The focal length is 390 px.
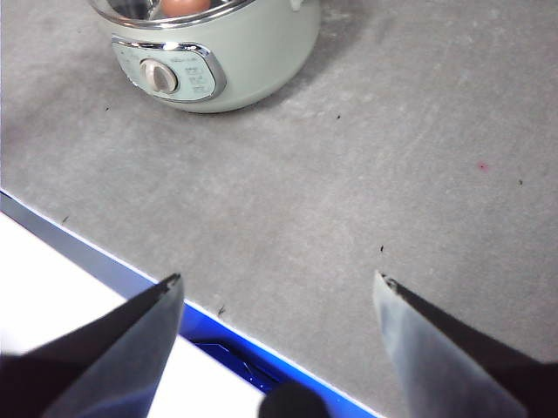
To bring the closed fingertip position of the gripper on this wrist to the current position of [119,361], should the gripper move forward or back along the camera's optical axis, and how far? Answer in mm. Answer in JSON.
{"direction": "back", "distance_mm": 36}

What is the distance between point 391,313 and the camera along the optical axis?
119 millimetres

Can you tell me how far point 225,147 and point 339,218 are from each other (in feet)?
0.52

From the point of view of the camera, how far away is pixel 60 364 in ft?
0.23

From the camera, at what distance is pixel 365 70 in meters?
0.47

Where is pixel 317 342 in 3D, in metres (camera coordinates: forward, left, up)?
(0.339, -0.027, -0.116)

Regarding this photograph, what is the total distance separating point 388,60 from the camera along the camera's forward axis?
1.536 ft

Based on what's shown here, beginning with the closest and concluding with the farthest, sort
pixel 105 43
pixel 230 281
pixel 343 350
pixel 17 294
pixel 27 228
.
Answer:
pixel 343 350, pixel 230 281, pixel 17 294, pixel 27 228, pixel 105 43

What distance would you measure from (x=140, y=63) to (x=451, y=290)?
36.1 centimetres

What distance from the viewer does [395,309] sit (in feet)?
0.38

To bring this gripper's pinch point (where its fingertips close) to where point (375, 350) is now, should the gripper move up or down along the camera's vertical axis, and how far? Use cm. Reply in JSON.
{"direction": "down", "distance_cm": 9.0}

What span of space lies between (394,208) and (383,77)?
169mm

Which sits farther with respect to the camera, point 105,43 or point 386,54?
point 105,43

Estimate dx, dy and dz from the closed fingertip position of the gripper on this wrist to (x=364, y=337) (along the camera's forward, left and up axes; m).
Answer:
(0.212, -0.065, -0.081)

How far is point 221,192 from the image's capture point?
0.42 meters

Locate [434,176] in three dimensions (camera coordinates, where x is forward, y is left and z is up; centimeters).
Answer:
(39.1, -14.7, 3.1)

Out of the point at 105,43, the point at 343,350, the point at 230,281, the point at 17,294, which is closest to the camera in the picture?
the point at 343,350

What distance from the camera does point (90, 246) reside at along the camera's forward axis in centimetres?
41.8

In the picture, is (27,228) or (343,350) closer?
(343,350)

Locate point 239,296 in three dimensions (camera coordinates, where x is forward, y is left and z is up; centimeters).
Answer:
(36.8, 4.4, -8.3)

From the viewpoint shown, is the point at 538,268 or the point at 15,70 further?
the point at 15,70

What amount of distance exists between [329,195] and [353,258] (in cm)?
7.1

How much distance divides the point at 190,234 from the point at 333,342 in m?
0.18

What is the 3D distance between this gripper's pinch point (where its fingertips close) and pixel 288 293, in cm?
24.4

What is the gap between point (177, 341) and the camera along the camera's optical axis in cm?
36.0

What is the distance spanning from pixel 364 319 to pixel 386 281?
0.754 ft

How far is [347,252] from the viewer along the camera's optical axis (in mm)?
371
